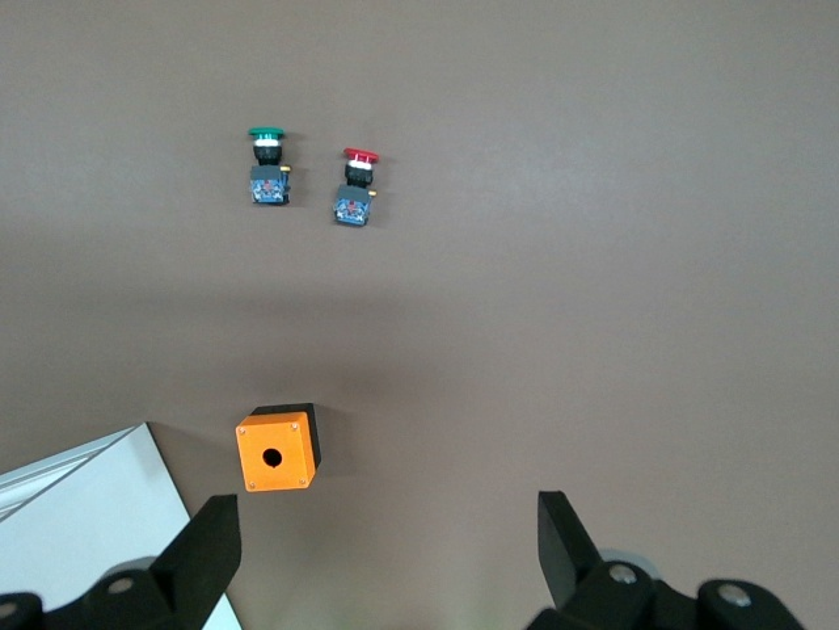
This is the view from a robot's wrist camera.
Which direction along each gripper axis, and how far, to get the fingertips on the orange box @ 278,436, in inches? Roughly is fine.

Left 6 inches, down 5 inches, forward 15 inches

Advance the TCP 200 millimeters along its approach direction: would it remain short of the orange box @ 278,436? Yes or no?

Yes

